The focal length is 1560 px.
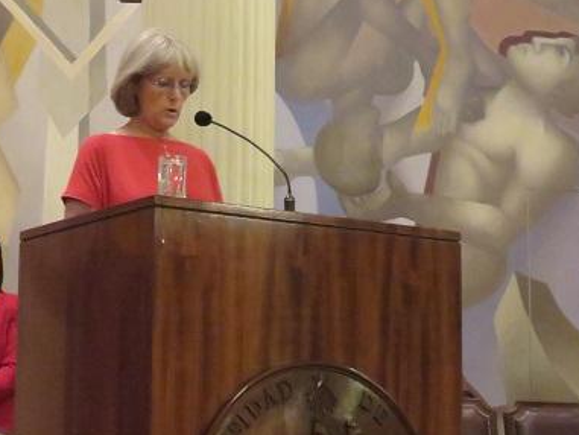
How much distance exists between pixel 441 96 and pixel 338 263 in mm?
4931

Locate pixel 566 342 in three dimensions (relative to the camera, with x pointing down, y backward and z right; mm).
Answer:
(607, -7681, 1335)

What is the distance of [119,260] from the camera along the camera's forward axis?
8.98 ft

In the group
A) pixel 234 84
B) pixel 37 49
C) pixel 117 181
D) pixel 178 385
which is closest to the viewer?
pixel 178 385

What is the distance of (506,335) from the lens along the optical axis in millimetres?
7605

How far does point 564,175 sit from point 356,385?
5.10 metres

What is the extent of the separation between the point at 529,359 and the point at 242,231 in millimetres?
5081

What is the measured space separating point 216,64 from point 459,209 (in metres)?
2.65

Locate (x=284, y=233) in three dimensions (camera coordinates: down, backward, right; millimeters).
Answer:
(28, -2786, -8)

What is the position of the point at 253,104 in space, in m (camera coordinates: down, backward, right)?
(-0.39, -5.33, -0.12)

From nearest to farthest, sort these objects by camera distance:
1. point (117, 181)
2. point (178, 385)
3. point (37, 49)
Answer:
point (178, 385) < point (117, 181) < point (37, 49)

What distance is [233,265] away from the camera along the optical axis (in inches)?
107

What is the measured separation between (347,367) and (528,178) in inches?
197

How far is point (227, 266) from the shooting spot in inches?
107

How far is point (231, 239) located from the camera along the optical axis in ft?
8.93

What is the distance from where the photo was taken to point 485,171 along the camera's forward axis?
7685 millimetres

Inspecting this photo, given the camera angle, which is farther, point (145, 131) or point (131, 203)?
point (145, 131)

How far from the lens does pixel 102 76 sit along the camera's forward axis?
744 cm

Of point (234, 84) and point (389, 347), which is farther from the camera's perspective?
point (234, 84)

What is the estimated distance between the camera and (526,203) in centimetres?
770

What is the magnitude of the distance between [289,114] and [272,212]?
4.77 meters

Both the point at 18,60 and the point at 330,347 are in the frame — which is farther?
the point at 18,60

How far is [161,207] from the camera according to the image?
8.66 ft
